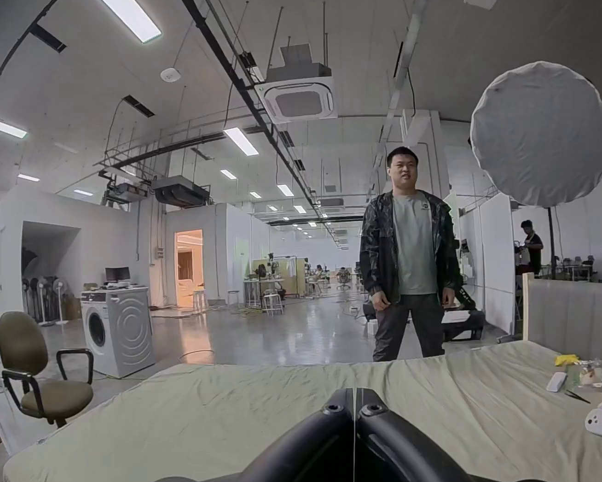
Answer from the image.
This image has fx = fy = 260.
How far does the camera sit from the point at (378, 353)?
1.42 m
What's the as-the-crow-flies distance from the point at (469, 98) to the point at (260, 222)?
6.97 m
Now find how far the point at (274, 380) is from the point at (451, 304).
1.02 m
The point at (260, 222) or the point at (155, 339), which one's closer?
the point at (155, 339)
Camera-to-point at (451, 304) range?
1.25 m
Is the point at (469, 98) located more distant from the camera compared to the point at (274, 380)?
yes
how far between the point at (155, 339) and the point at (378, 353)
3.83 m
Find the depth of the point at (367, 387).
0.86 m
